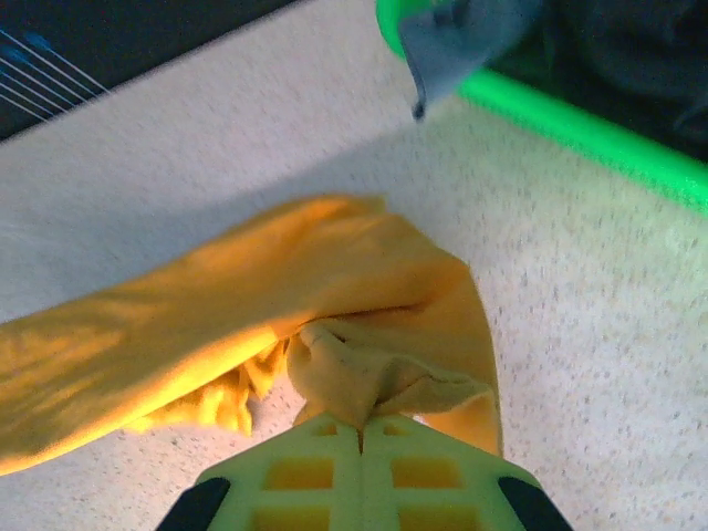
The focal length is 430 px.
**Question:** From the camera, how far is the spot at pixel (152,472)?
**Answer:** 39.9 centimeters

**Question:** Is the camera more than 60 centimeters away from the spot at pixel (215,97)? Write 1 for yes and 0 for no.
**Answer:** 0

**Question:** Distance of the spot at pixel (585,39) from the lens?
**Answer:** 22.7 centimeters

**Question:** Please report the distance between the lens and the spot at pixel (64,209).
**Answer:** 51.8 centimeters

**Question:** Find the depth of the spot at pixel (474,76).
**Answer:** 26.8 centimeters

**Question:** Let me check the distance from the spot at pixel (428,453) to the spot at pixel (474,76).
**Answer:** 25.6 centimeters

